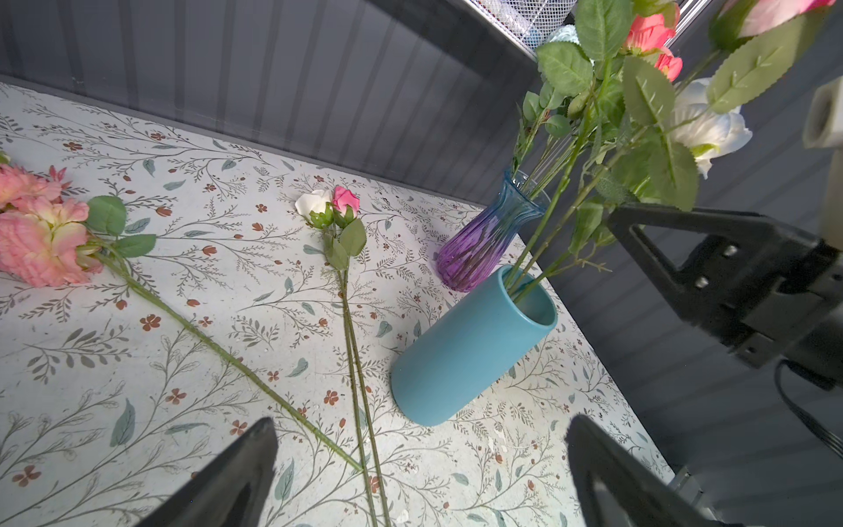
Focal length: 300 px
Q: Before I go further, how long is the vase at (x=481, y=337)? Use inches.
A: ~8.5in
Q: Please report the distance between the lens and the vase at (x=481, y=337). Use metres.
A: ~0.283m
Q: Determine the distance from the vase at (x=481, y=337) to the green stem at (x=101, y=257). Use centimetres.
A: ~38.7cm
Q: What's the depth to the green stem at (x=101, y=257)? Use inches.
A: ~11.7in
